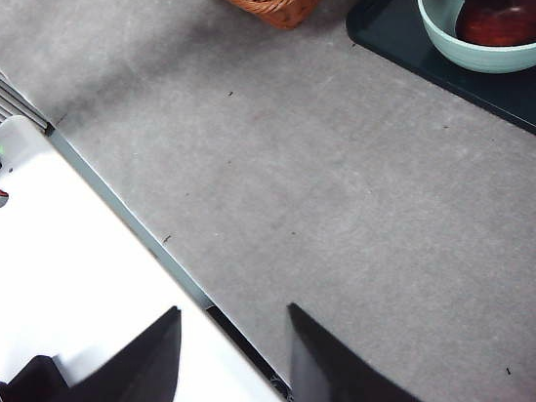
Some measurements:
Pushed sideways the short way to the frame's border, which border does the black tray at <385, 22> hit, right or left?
right
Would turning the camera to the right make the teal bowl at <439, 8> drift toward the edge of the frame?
no
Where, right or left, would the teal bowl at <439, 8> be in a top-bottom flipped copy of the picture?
right
